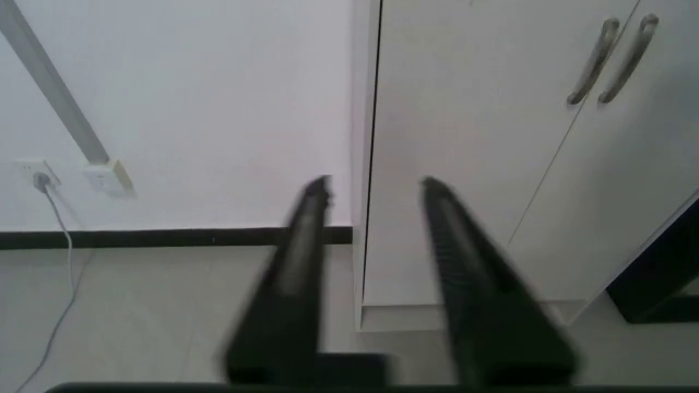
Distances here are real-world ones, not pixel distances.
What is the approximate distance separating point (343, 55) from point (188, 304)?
2.062 ft

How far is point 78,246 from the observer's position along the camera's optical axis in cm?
87.9

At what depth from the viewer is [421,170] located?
43.8 cm

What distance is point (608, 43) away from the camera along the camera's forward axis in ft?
1.08

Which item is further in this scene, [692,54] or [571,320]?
[571,320]

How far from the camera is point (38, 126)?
0.66m

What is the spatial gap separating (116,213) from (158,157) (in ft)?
0.70

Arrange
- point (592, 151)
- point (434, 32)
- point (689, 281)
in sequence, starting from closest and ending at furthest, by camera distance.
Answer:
1. point (434, 32)
2. point (592, 151)
3. point (689, 281)

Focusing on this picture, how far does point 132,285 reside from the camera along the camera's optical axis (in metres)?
0.83

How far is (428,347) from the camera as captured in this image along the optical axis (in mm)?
762

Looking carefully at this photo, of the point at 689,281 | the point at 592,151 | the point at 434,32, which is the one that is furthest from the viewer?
the point at 689,281

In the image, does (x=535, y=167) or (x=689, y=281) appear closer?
(x=535, y=167)

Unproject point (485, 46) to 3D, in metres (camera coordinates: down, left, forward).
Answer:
(-0.147, -0.131, 0.335)

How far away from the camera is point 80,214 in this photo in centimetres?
81.5

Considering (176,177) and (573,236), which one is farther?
(176,177)

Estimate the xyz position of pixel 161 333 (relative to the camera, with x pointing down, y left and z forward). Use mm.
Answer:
(283, 397, 760)

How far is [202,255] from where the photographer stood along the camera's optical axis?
883 mm

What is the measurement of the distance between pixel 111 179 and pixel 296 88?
1.398ft

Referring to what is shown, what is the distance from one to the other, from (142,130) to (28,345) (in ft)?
1.71

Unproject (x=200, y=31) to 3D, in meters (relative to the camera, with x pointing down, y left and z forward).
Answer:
(-0.270, 0.231, 0.562)

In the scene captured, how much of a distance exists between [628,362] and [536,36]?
0.78 m

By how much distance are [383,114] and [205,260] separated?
0.67 m

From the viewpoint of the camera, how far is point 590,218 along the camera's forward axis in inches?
20.53
